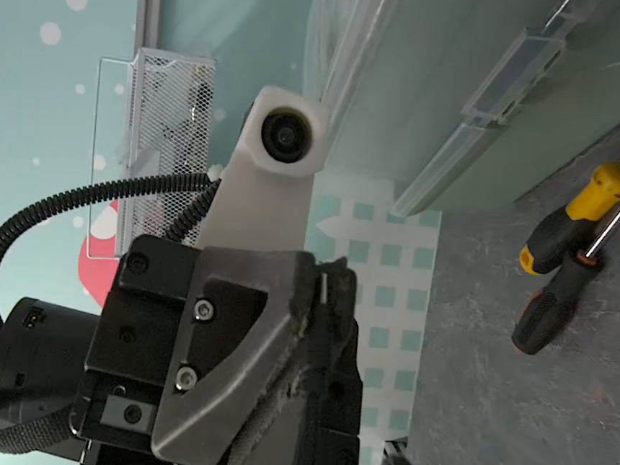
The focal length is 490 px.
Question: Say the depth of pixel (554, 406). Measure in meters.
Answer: 0.430

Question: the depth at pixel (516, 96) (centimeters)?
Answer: 32.3

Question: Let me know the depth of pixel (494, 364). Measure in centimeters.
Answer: 52.2

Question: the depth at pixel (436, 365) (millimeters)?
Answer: 649

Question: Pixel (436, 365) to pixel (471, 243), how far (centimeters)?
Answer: 16.2

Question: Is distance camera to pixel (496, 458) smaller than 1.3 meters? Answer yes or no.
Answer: Yes.

